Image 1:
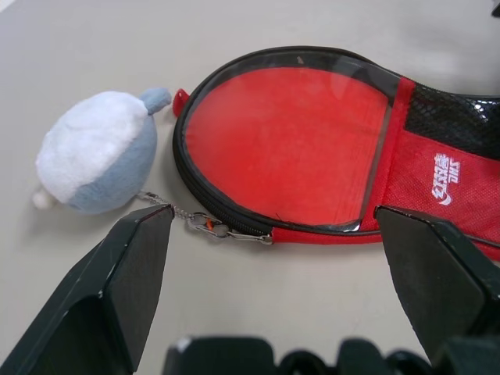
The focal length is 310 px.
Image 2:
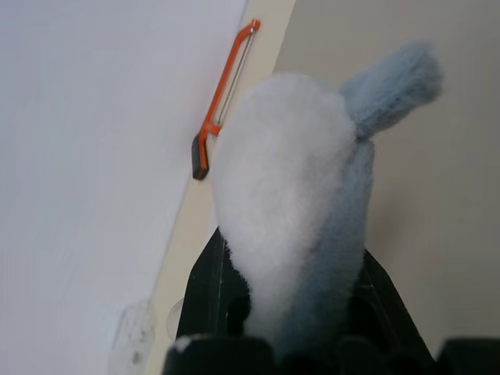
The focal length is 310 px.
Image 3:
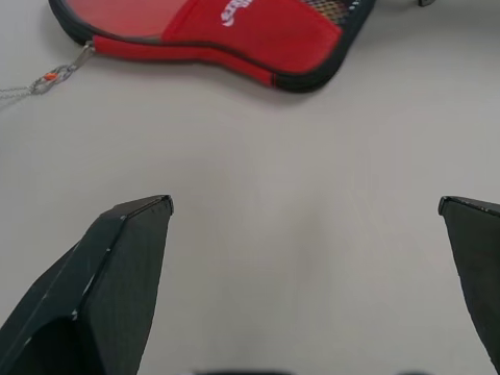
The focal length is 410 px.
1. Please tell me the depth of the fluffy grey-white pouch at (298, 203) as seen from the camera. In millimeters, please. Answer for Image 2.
59 millimeters
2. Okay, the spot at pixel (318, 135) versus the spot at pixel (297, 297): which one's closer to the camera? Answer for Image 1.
the spot at pixel (297, 297)
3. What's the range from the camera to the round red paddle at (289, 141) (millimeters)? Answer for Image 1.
231 millimeters
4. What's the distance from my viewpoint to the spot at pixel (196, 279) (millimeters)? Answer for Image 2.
62 millimeters
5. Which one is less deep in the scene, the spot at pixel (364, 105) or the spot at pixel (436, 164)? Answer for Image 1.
the spot at pixel (436, 164)
